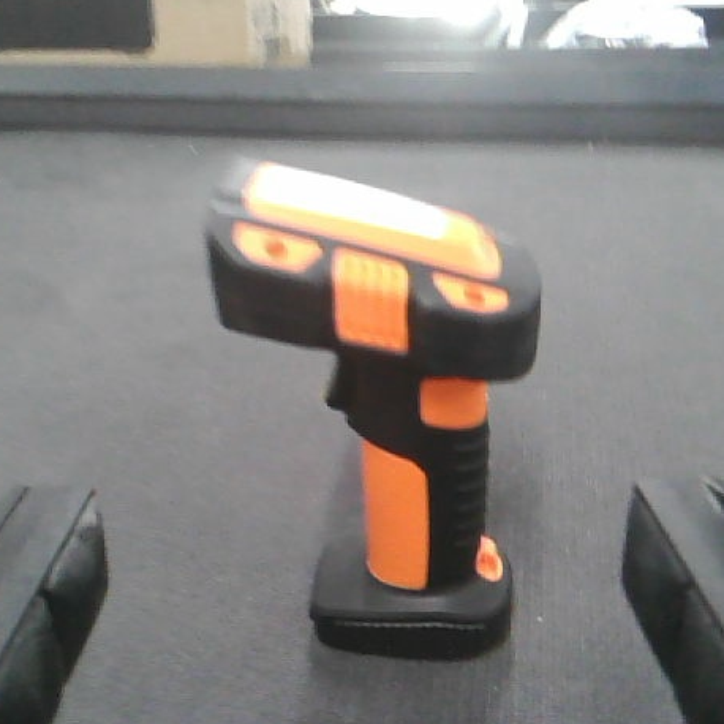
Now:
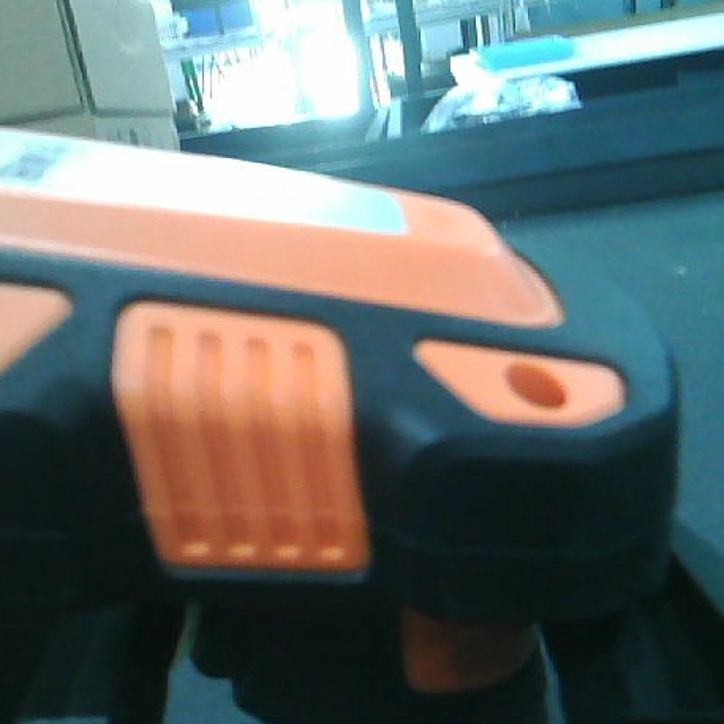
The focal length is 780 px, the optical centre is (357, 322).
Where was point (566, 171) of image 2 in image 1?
[658, 106]
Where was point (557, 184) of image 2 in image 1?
[646, 117]
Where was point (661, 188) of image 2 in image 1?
out of view
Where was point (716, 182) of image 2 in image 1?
out of view
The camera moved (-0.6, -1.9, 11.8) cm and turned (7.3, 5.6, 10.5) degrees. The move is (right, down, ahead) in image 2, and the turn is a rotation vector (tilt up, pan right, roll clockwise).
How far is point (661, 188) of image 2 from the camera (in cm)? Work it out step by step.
In image 1: out of view, so can't triangulate
Estimated depth ≈ 73.2 cm
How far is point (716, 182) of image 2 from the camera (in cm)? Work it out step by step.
In image 1: out of view, so can't triangulate
Estimated depth ≈ 72.6 cm
